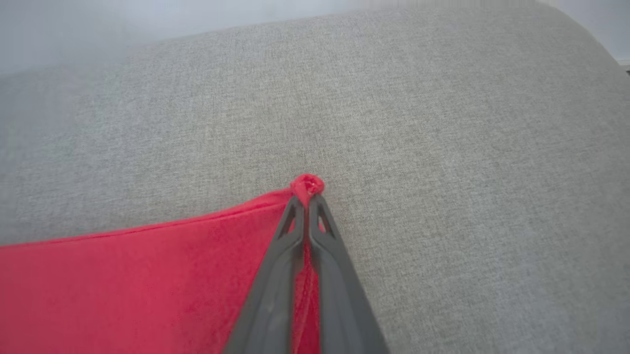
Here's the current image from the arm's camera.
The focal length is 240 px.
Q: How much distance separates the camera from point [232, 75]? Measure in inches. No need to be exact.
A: 7 inches
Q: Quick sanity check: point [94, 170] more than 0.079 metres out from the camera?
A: yes
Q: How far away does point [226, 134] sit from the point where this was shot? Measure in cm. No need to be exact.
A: 15 centimetres
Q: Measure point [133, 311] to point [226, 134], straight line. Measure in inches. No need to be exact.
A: 4 inches
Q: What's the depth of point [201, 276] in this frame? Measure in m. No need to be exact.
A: 0.12 metres
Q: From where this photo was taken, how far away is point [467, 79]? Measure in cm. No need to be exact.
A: 16 centimetres
